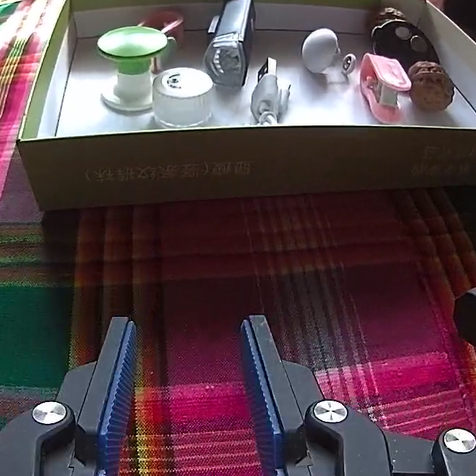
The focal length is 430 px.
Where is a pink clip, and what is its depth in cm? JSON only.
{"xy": [384, 78], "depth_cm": 19.0}
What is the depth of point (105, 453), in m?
0.07
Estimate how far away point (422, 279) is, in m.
0.15
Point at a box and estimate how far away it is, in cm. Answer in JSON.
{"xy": [87, 155], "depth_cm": 14.3}
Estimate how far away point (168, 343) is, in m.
0.13
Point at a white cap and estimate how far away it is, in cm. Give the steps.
Pixel: (181, 91)
Edge pixels: (153, 97), (211, 97)
Size in the image = 211 - 153 = 58 px
True size ~ 2.6 cm
Depth = focal length * true size / size in the image = 430 * 2.6 / 58 = 19.3 cm
